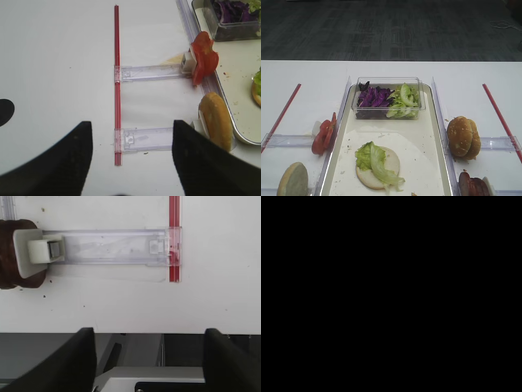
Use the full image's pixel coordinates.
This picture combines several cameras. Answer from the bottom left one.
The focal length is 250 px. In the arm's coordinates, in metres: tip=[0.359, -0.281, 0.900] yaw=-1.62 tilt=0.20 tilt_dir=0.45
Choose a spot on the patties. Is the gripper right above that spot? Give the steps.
Patties: at (0, 255)
Going straight down, the gripper lands at: (162, 282)
Gap right in the picture ≈ -0.128 m
Gap up in the picture ≈ 0.033 m
Picture right, in the arm's axes = (cos(yaw), sin(yaw)) = (cos(-1.62), sin(-1.62)) = (-0.049, -0.999)
Picture up, in the arm's axes = (-sin(yaw), cos(yaw)) = (0.999, -0.049)
Move = gap right × picture right + gap up × picture up = -0.128 × (-0.049, -0.999) + 0.033 × (0.999, -0.049) = (0.039, 0.126) m
Goal = tip + move = (0.359, -0.281) + (0.039, 0.126) = (0.398, -0.155) m
Distance to move = √(0.039² + 0.126²) = 0.132 m
Lined up (within 0.02 m)? 0.132 ≥ 0.02, so no
